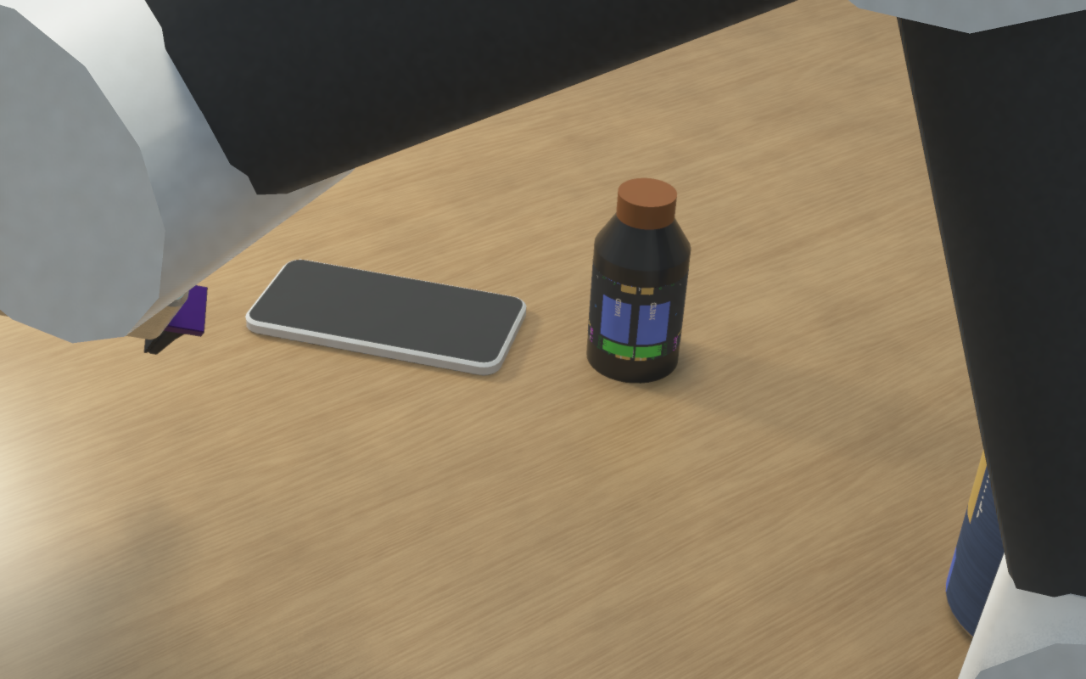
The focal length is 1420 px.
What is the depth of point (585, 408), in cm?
73.6
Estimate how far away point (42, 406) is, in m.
0.72
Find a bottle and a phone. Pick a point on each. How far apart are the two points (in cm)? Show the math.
Bottle: at (638, 286), depth: about 72.0 cm
Phone: at (389, 317), depth: about 78.3 cm
Offset in the image plane: about 13.4 cm
Depth offset = 78.3 - 72.0 = 6.3 cm
Distance = sqrt(offset in the image plane^2 + depth offset^2) = sqrt(13.4^2 + 6.3^2) = 14.8 cm
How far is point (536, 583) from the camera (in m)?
0.63
